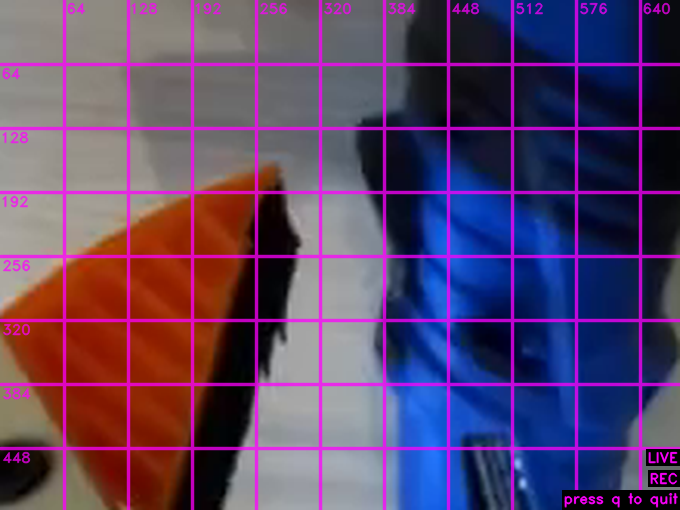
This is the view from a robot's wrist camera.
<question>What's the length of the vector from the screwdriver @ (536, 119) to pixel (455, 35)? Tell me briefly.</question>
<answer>approx 0.018 m</answer>
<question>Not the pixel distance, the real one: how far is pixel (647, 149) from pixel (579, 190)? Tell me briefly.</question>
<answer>It comes to 0.013 m.</answer>
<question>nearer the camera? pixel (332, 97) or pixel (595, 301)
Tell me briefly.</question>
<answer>It looks like pixel (595, 301) is nearer.</answer>
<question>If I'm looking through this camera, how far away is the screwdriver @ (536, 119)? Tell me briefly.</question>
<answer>Depth: 0.171 m.</answer>
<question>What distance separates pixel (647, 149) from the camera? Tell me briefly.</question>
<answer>0.176 m or so.</answer>
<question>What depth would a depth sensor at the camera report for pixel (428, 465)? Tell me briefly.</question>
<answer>Depth: 0.221 m.</answer>
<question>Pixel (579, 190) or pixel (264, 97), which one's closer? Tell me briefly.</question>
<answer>It looks like pixel (579, 190) is nearer.</answer>
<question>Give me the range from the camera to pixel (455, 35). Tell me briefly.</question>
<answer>About 0.174 m from the camera.</answer>
